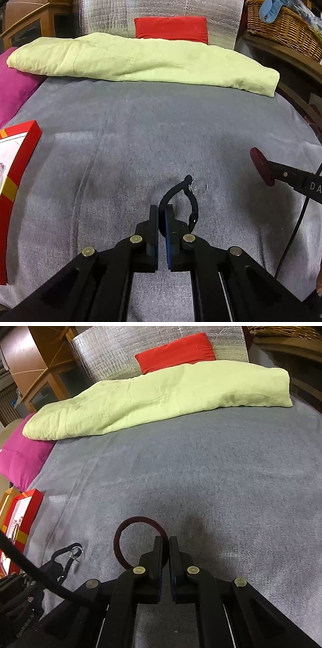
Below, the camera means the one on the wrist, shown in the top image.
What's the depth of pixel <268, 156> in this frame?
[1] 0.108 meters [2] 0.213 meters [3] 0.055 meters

[2]

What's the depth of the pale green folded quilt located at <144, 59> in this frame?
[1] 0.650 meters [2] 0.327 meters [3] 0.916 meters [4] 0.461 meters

[2]

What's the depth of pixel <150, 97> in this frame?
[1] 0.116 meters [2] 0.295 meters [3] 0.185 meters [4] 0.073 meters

[2]

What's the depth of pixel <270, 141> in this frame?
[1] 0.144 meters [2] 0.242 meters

[2]

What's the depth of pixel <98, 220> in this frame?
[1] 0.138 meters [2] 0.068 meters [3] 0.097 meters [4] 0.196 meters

[1]

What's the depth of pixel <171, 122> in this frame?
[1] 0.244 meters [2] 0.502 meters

[1]

